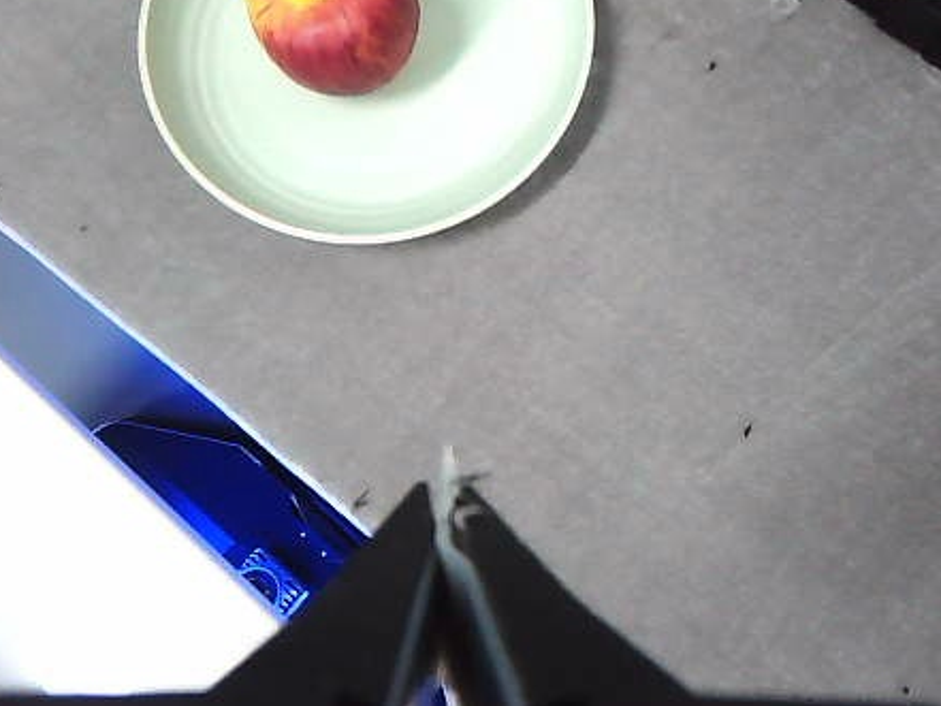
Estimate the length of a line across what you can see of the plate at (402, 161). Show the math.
Actual size: about 19.7 cm
Opposite edges: (139, 35), (592, 35)
Size in the image = 592 - 139 = 453 px
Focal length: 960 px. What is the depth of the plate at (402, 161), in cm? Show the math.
Distance from the camera = focal length * actual size / size in the image = 960 * 19.7 / 453 = 41.7 cm
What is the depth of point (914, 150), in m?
0.422
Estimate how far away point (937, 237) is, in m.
0.413
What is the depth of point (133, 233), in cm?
42.6
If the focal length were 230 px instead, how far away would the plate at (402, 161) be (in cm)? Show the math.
Distance from the camera = focal length * actual size / size in the image = 230 * 19.7 / 453 = 10.0 cm
